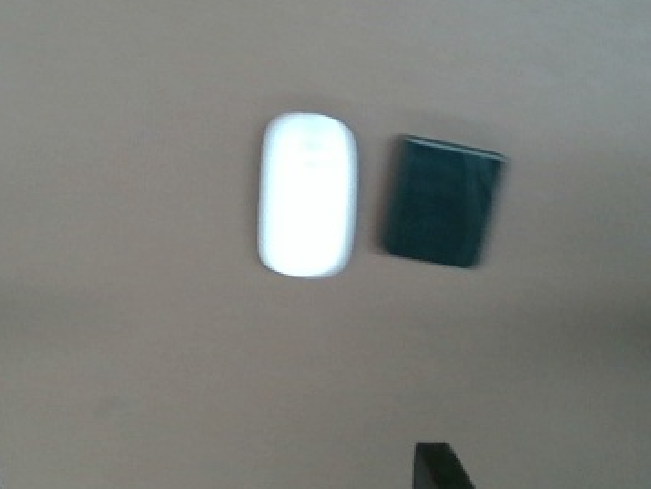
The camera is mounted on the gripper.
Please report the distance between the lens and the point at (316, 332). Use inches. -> It's about 20.5 inches away.
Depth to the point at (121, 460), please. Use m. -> Close to 0.520 meters.
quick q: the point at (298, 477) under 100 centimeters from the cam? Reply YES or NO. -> YES.
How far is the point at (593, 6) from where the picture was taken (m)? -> It's about 0.503 meters away.
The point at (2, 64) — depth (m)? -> Roughly 0.451 meters.
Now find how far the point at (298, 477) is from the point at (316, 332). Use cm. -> Roughly 11.4 centimeters in a straight line.
